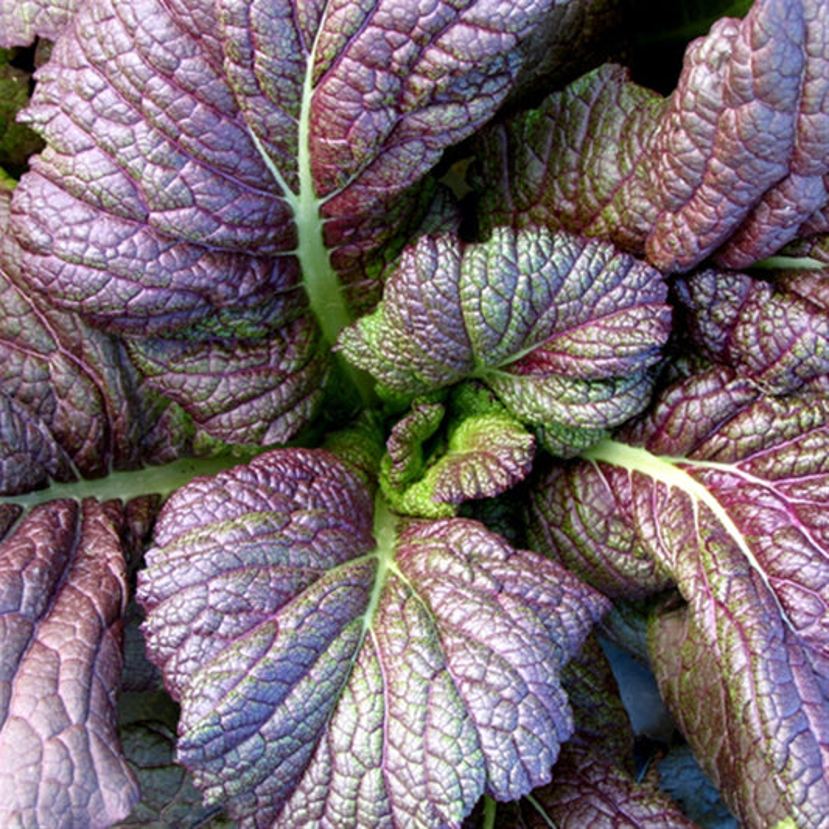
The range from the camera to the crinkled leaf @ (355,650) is 39.4 centimetres.
